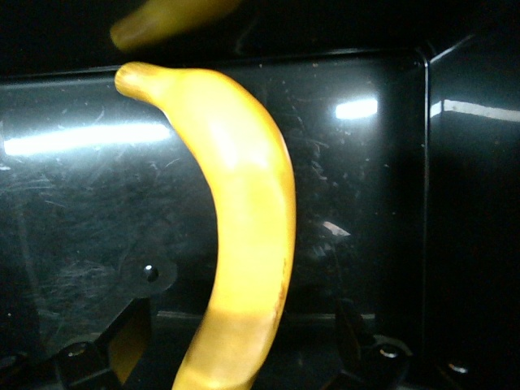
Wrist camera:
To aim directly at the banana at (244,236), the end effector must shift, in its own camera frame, up.
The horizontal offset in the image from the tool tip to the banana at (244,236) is 0.3 centimetres to the right.
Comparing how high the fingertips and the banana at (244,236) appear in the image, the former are lower.
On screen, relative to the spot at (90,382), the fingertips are higher.
